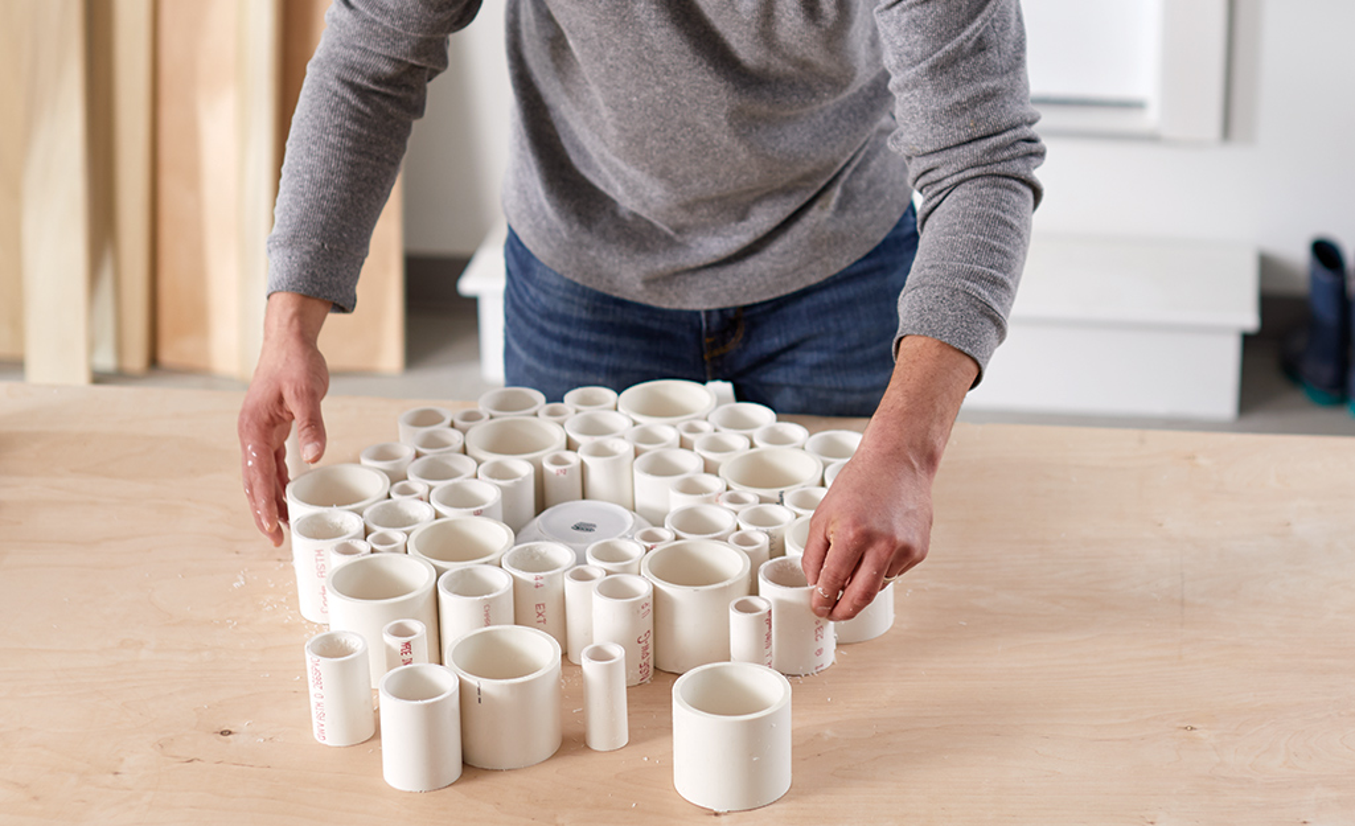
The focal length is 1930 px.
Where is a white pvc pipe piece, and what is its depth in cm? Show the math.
Location: (733, 735)
Endpoints: (730, 810), (733, 662)
Size in pixels = √((733 - 730)² + (810 - 662)²) = 148 px
Actual size ≈ 10.6 cm
Distance from the camera = focal length × actual size / size in pixels = 1930 × 10.6 / 148 = 138.2 cm
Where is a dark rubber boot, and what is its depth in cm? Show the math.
Location: (1322, 331)
Endpoints: (1317, 402), (1329, 241)
Size in pixels = √((1329 - 1317)² + (402 - 241)²) = 161 px
Actual size ≈ 28.2 cm
Distance from the camera = focal length × actual size / size in pixels = 1930 × 28.2 / 161 = 338.0 cm
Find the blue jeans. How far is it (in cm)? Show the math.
Location: (715, 344)
Endpoints: (504, 336), (895, 332)
Size in pixels = √((895 - 504)² + (336 - 332)²) = 391 px
Actual size ≈ 38.7 cm
Distance from the camera = focal length × actual size / size in pixels = 1930 × 38.7 / 391 = 191.0 cm
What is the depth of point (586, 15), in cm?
175.5
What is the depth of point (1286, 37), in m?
3.388
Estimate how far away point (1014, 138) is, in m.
1.593
